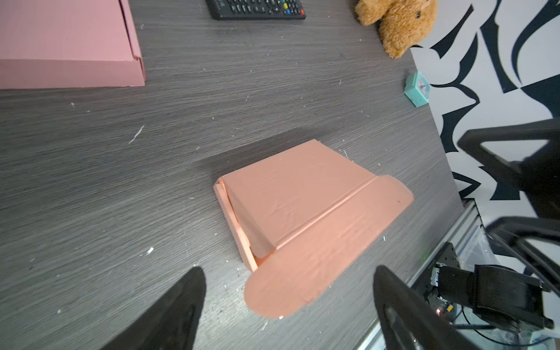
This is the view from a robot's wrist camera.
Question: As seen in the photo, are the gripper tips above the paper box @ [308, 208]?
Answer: no

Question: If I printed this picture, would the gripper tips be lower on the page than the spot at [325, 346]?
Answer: no

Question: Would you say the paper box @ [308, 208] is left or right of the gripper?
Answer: right

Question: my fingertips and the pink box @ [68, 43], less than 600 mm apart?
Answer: yes

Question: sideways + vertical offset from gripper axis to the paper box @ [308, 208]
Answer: right: 21 mm, down: 24 mm

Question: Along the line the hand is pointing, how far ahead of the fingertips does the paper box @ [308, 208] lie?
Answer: 82 mm

